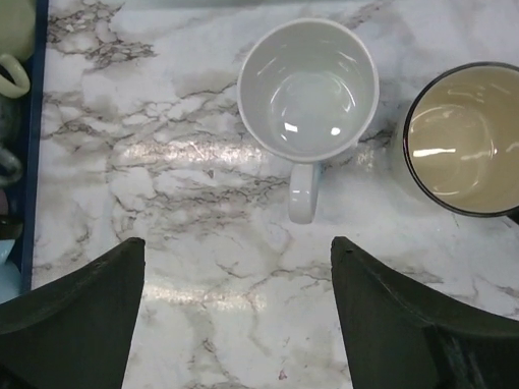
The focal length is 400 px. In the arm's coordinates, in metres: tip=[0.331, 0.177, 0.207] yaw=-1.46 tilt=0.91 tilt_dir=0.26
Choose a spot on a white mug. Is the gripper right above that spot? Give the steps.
White mug: pixel (307, 86)
Going straight down, the gripper lands at: (290, 223)
Error right in the image ≈ 0.017 m
Error up in the image ≈ 0.114 m
Image right, in the arm's axes = (cos(yaw), sin(yaw)) = (cos(-1.46), sin(-1.46)) = (0.111, -0.994)
Image up, in the arm's axes = (-sin(yaw), cos(yaw)) = (0.994, 0.111)
Move = error right * image right + error up * image up = 0.017 * (0.111, -0.994) + 0.114 * (0.994, 0.111) = (0.115, -0.004) m
Goal = tip + move = (0.331, 0.177) + (0.115, -0.004) = (0.446, 0.173) m
Length of the move = sqrt(0.115^2 + (-0.004)^2) = 0.115 m
Lined up (within 0.02 m)? 0.115 >= 0.02, so no
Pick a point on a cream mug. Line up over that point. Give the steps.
Cream mug: pixel (481, 141)
Going straight down, the gripper lands at: (290, 223)
Error right in the image ≈ 0.147 m
Error up in the image ≈ 0.062 m
Image right, in the arm's axes = (cos(yaw), sin(yaw)) = (cos(-1.46), sin(-1.46)) = (0.111, -0.994)
Image up, in the arm's axes = (-sin(yaw), cos(yaw)) = (0.994, 0.111)
Move = error right * image right + error up * image up = 0.147 * (0.111, -0.994) + 0.062 * (0.994, 0.111) = (0.078, -0.139) m
Goal = tip + move = (0.331, 0.177) + (0.078, -0.139) = (0.409, 0.038) m
Length of the move = sqrt(0.078^2 + (-0.139)^2) = 0.159 m
Lined up already (within 0.02 m)? 0.159 >= 0.02, so no
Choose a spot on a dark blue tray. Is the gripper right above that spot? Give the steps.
Dark blue tray: pixel (20, 195)
Going straight down, the gripper lands at: (290, 223)
Error right in the image ≈ -0.253 m
Error up in the image ≈ 0.028 m
Image right, in the arm's axes = (cos(yaw), sin(yaw)) = (cos(-1.46), sin(-1.46)) = (0.111, -0.994)
Image up, in the arm's axes = (-sin(yaw), cos(yaw)) = (0.994, 0.111)
Move = error right * image right + error up * image up = -0.253 * (0.111, -0.994) + 0.028 * (0.994, 0.111) = (0.000, 0.255) m
Goal = tip + move = (0.331, 0.177) + (0.000, 0.255) = (0.331, 0.432) m
Length of the move = sqrt(0.000^2 + 0.255^2) = 0.255 m
Lined up (within 0.02 m)? 0.255 >= 0.02, so no
